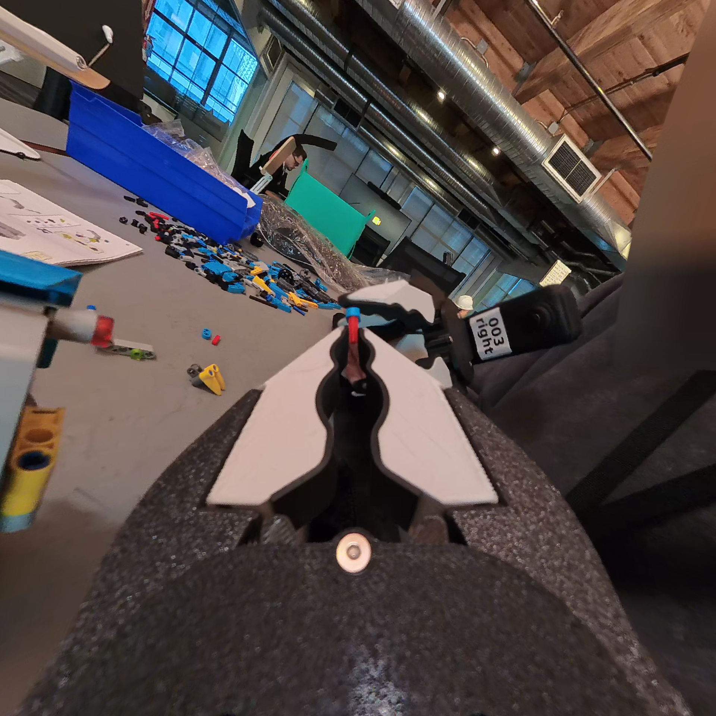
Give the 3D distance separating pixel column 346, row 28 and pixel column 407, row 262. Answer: 192.1 inches.
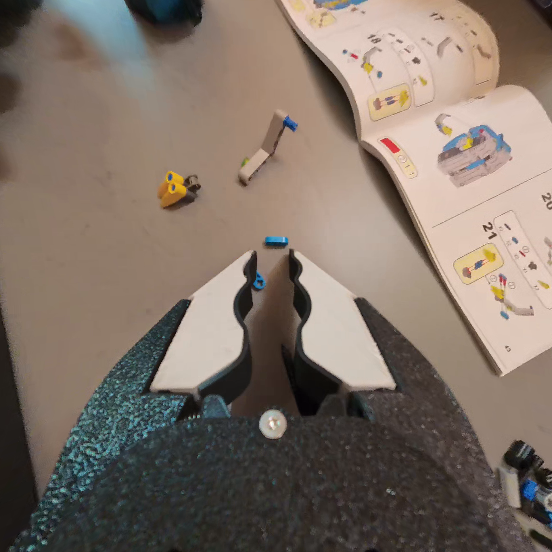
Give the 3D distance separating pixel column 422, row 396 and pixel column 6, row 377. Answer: 7.9 inches.
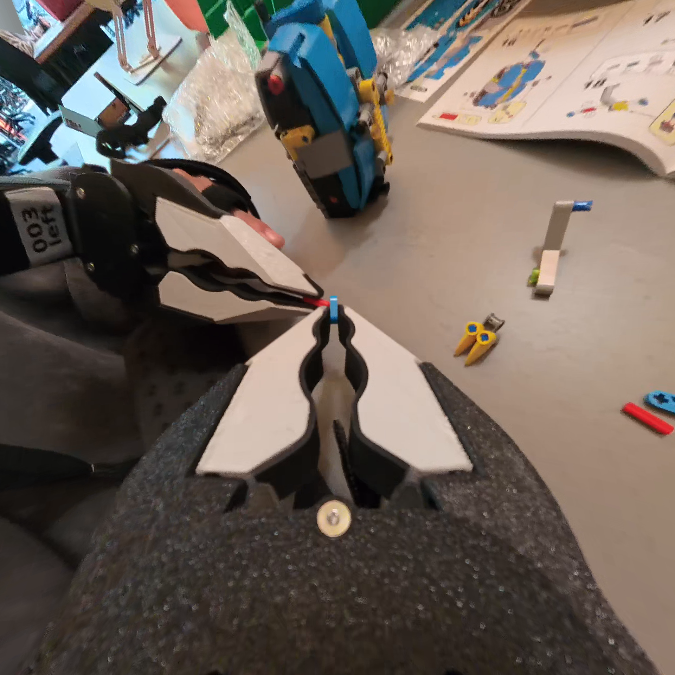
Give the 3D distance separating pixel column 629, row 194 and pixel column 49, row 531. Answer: 15.7 inches.
